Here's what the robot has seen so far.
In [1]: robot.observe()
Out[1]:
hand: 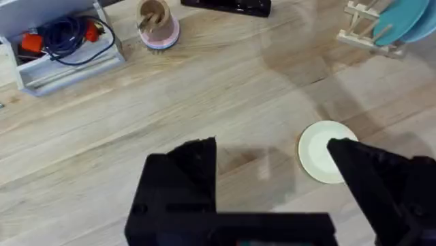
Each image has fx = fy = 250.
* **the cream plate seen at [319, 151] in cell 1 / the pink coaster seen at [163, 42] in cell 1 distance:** 36.1 cm
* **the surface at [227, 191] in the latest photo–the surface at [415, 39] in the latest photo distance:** 41.3 cm
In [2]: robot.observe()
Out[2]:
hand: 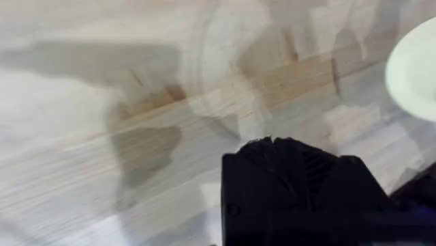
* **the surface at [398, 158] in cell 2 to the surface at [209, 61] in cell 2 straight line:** 41.3 cm
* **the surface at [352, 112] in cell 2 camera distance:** 39.2 cm
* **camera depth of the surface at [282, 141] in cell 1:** 46.5 cm
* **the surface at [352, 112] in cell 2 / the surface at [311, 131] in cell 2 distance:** 8.8 cm
